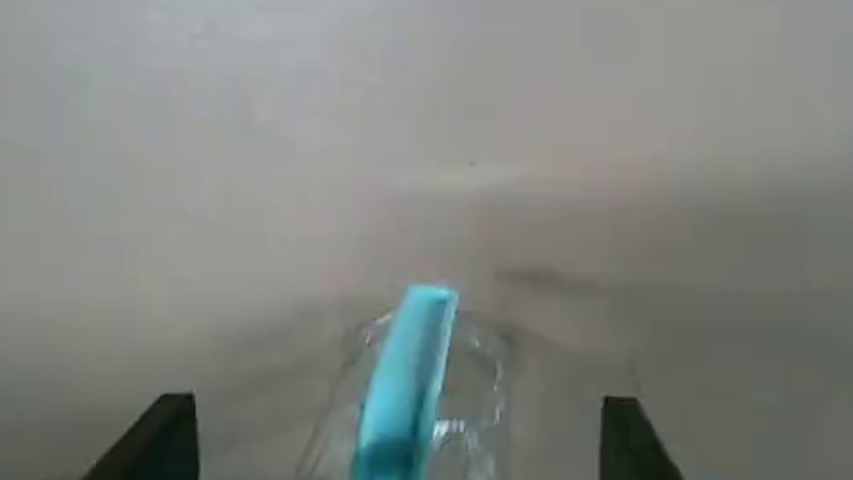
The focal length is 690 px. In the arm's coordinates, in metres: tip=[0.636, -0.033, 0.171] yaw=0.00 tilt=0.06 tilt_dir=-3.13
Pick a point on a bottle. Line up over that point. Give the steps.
Bottle: pixel (452, 413)
Going straight down, the gripper lands at: (418, 356)
Error right in the picture ≈ 0.001 m
Error up in the picture ≈ -0.085 m
Picture right, in the arm's axes = (cos(yaw), sin(yaw)) = (cos(0.00), sin(0.00)) = (1.000, 0.000)
Picture up, in the arm's axes = (-sin(yaw), cos(yaw)) = (0.000, 1.000)
Move = error right · picture right + error up · picture up = 0.001 · (1.000, 0.000) + (-0.085) · (0.000, 1.000) = (0.001, -0.085) m
New position = tip + move = (0.636, -0.033) + (0.001, -0.085) = (0.637, -0.118) m
Distance to move = √(0.001² + (-0.085)²) = 0.085 m
Already lined up (within 0.02 m)? 0.085 ≥ 0.02, so no
